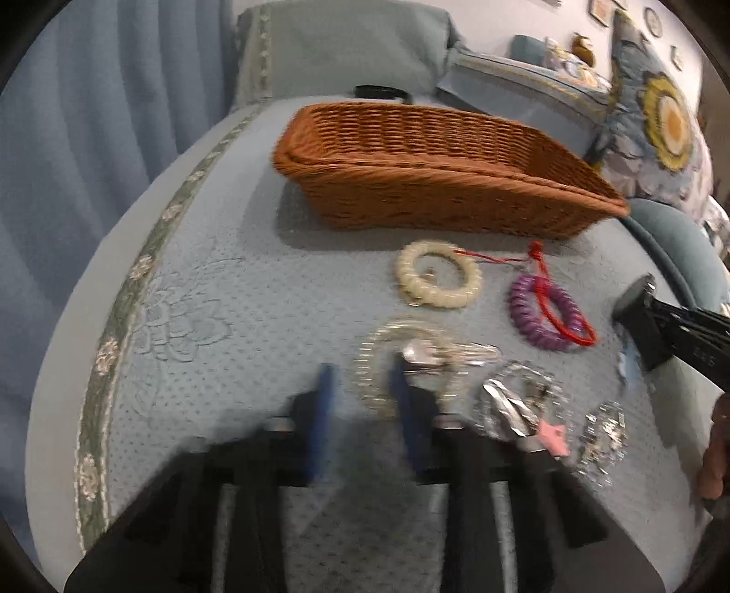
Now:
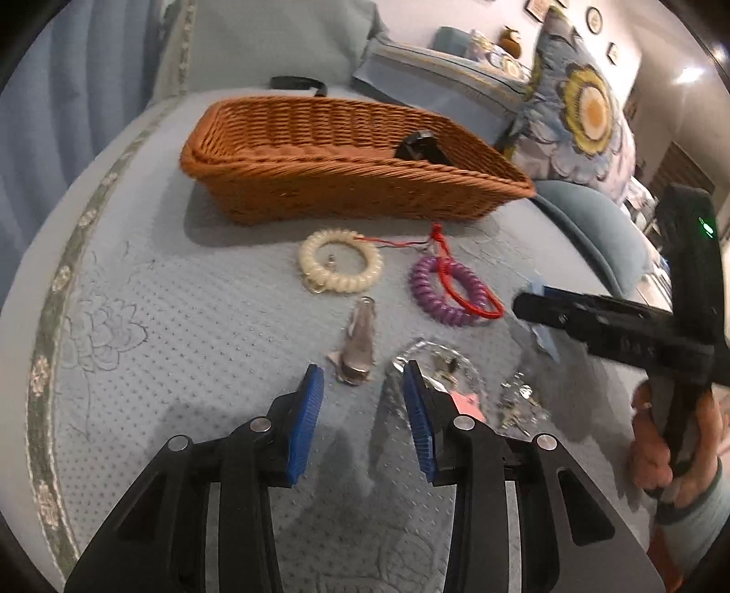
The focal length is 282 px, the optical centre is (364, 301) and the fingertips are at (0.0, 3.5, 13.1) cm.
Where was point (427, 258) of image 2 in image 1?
[525, 277]
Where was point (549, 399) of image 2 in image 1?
[628, 435]
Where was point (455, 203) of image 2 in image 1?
[552, 220]
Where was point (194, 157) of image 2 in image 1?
[288, 156]
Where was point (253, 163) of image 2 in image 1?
[352, 165]
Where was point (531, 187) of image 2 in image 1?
[625, 206]
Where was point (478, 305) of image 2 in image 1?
[572, 330]
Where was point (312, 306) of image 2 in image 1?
[408, 319]
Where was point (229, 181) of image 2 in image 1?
[327, 183]
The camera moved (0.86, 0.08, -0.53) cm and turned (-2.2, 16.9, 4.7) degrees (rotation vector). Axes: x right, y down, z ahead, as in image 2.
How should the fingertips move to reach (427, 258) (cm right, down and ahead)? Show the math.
In image 1: (525, 277)
Lens distortion: too large to triangulate
Depth by eye ≈ 18.9 cm
Right of the camera ≈ 4.4 cm
Down from the camera ≈ -3.0 cm
From the fingertips = (right, down, depth) − fingertips = (4.4, -3.0, 18.9) − (0.0, 3.5, 13.1) = (4.4, -6.5, 5.8) cm
Between the fingers? no
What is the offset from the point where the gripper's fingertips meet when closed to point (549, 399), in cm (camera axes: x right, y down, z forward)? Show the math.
In image 1: (628, 435)
Lens distortion: too large to triangulate
Depth by eye ≈ 14.6 cm
Right of the camera ≈ 12.0 cm
Down from the camera ≈ 6.4 cm
From the fingertips = (right, down, depth) − fingertips = (12.0, 6.4, 14.6) − (0.0, 3.5, 13.1) = (12.0, 2.9, 1.5) cm
Between the fingers? no
